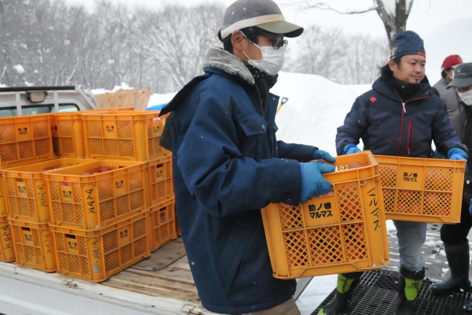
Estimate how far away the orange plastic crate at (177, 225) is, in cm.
470.7
